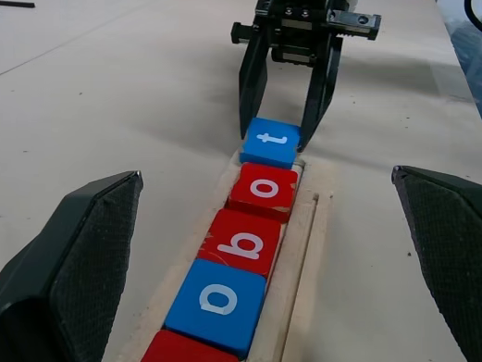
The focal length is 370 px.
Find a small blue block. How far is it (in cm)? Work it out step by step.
Pixel: (217, 303)
Endpoints: (180, 288), (257, 320)
Size in the image = √((257 - 180)² + (320 - 288)²) = 83 px
Real size ≈ 3.1 cm
Distance = focal length × real size / size in the image = 370 × 3.1 / 83 = 13.8 cm
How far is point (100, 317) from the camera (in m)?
0.073
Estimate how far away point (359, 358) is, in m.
0.130
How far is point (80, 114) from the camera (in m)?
0.257
